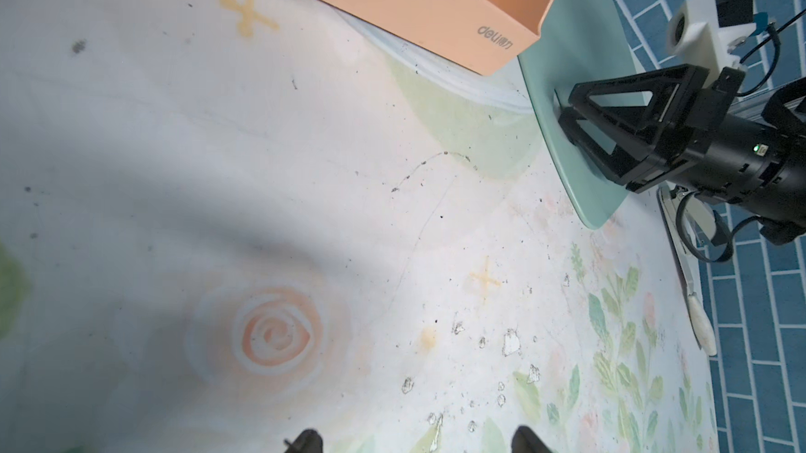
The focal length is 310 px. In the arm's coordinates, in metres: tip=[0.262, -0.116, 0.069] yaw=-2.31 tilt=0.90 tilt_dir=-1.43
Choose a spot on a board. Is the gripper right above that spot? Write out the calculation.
Board: at (585, 60)
Going straight down, the gripper lands at: (339, 390)
Gap right in the image: about 0.289 m
Gap up in the image: about 0.304 m
Image right, in the arm's axes = (cos(yaw), sin(yaw)) = (cos(-2.31), sin(-2.31)) = (-0.674, -0.739)
Image up, in the arm's axes = (-sin(yaw), cos(yaw)) = (0.739, -0.674)
Move = gap right * image right + gap up * image up = 0.289 * (-0.674, -0.739) + 0.304 * (0.739, -0.674) = (0.030, -0.418) m
New position = tip + move = (0.262, -0.116) + (0.030, -0.418) = (0.292, -0.534) m
Length of the move = sqrt(0.030^2 + (-0.418)^2) = 0.419 m
Lined up (within 0.02 m)? 0.419 >= 0.02, so no
